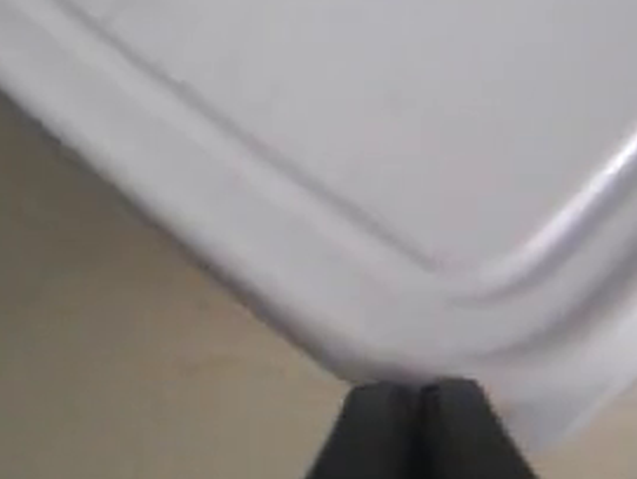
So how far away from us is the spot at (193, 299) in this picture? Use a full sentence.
In camera coordinates, the spot at (193, 299) has a depth of 21.5cm.
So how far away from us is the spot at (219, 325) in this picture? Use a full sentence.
In camera coordinates, the spot at (219, 325) has a depth of 21.2cm.
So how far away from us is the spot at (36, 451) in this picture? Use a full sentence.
In camera coordinates, the spot at (36, 451) has a depth of 22.0cm.
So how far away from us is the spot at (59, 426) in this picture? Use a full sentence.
In camera coordinates, the spot at (59, 426) has a depth of 21.9cm.
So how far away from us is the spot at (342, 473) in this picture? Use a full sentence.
In camera coordinates, the spot at (342, 473) has a depth of 9.8cm.
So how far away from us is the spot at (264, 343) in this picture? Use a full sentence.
In camera coordinates, the spot at (264, 343) has a depth of 20.9cm.
